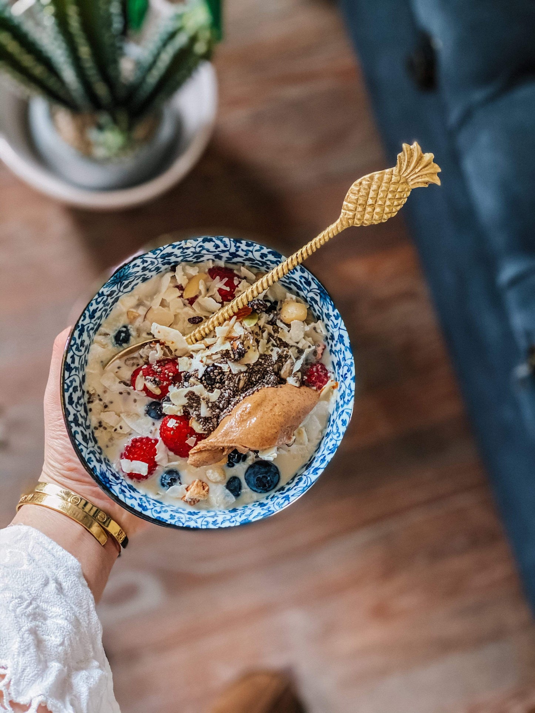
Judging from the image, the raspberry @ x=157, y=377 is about 2.4 cm long.
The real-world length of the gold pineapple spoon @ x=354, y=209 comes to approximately 17.4 cm.
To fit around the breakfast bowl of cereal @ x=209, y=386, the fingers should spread 14.5 cm.
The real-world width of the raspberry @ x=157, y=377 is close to 1.7 cm.
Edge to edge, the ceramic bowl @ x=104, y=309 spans 14.5 cm.
